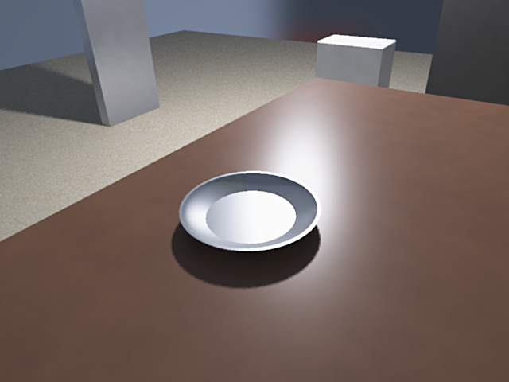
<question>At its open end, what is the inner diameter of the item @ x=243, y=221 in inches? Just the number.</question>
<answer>5</answer>
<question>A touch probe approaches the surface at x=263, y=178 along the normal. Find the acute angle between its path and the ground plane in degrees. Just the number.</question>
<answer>59</answer>
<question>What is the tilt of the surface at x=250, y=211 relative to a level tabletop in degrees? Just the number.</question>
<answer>0</answer>
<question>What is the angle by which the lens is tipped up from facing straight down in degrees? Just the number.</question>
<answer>59</answer>
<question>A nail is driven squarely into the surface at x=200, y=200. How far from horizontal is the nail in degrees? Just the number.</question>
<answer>63</answer>
